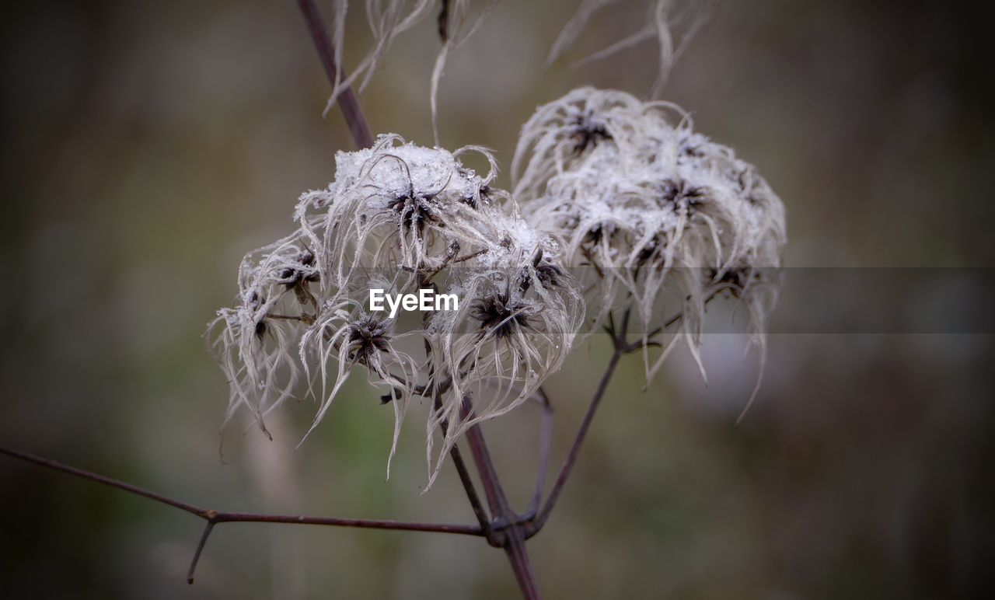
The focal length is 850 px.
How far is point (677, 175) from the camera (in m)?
0.182
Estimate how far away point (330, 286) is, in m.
0.153
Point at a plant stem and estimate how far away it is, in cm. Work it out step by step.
Pixel: (578, 441)
Opposite edges: (530, 536), (624, 340)
Size in the image = √((624 - 530)² + (536 - 340)²) = 217 px
Real size ≈ 4.5 cm
Depth = focal length · real size / size in the image = 850 · 4.5 / 217 = 17.6 cm
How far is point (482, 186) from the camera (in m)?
0.156
